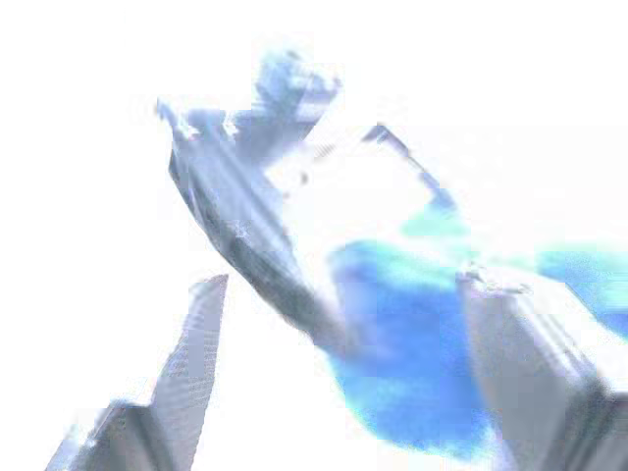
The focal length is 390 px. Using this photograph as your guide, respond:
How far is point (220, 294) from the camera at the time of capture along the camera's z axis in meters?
0.10

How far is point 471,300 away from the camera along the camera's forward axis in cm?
9.0

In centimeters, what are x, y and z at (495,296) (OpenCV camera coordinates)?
(3.9, 1.3, 8.0)

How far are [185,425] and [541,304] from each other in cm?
7.0

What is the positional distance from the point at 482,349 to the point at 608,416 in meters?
0.03

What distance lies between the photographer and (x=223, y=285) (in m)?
0.10

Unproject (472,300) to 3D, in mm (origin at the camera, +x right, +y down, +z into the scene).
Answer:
(38, 15, 90)

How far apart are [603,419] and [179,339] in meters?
0.07

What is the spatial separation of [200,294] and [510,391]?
0.218ft

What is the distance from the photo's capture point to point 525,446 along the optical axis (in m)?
0.07

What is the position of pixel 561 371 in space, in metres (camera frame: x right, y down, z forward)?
(0.041, 0.022, 0.061)

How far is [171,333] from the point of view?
0.07 m

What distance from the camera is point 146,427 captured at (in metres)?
0.06

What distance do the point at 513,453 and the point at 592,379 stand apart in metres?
0.03

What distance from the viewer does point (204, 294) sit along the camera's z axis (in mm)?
85

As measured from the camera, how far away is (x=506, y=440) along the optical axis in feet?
0.26

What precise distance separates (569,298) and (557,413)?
0.02 meters

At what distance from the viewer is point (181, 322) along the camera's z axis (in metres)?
0.07
